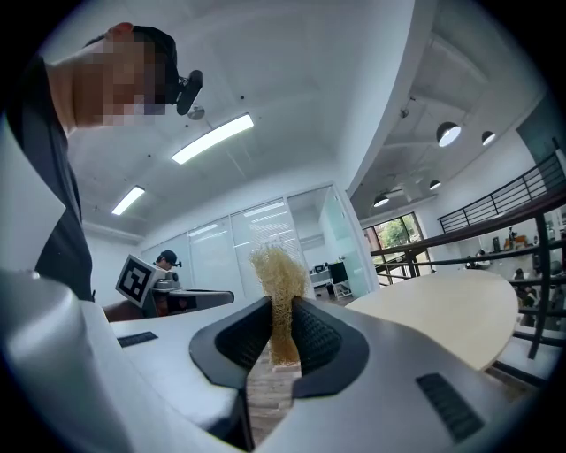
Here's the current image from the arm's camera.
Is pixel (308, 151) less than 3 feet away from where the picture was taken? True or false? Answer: False.
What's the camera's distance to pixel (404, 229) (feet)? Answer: Roughly 15.9 feet.
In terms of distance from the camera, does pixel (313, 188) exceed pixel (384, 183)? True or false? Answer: False.
